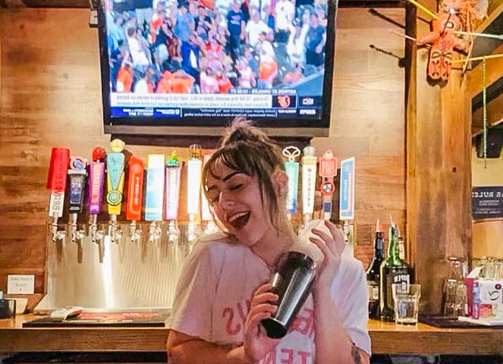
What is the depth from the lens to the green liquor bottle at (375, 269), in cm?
260.0
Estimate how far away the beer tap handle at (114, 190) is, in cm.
268.4
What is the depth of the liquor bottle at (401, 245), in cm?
266.3
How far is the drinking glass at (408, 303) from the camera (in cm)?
236.9
